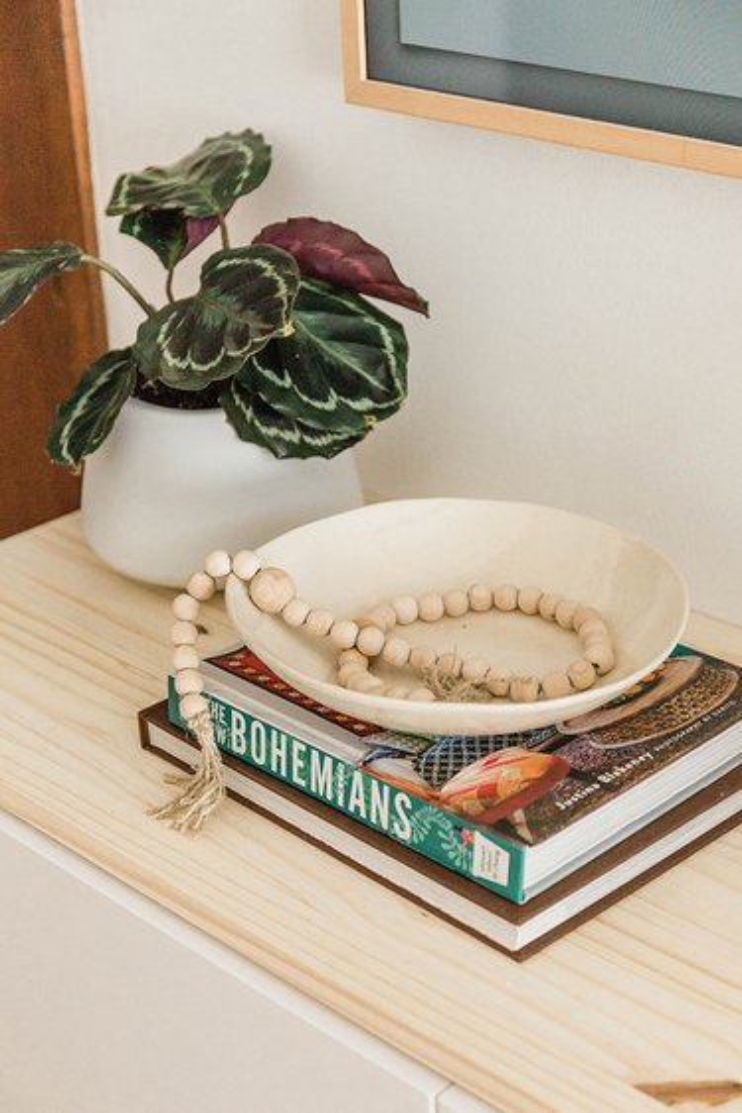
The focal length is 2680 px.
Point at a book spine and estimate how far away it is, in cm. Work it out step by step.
Location: (363, 795)
Opposite edges: (169, 696), (521, 878)
Apparent size = √((521 - 169)² + (878 - 696)²) = 396 px
True size ≈ 23.2 cm
Depth = focal length × true size / apparent size = 2680 × 23.2 / 396 = 157.0 cm
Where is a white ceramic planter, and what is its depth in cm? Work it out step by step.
Location: (198, 492)
Opposite edges: (84, 498), (359, 484)
Apparent size = √((359 - 84)² + (498 - 484)²) = 275 px
True size ≈ 18.9 cm
Depth = focal length × true size / apparent size = 2680 × 18.9 / 275 = 184.2 cm
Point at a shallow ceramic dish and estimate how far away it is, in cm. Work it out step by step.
Location: (467, 559)
Opposite edges: (226, 599), (685, 603)
Apparent size = √((685 - 226)² + (603 - 599)²) = 459 px
True size ≈ 30.0 cm
Depth = focal length × true size / apparent size = 2680 × 30.0 / 459 = 175.2 cm
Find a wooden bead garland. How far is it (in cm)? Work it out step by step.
Location: (372, 646)
Opposite edges: (175, 682), (606, 626)
Apparent size = √((606 - 175)² + (682 - 626)²) = 435 px
True size ≈ 27.3 cm
Depth = focal length × true size / apparent size = 2680 × 27.3 / 435 = 168.2 cm
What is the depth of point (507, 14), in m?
1.74
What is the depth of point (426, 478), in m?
2.02
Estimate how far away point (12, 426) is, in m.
2.25
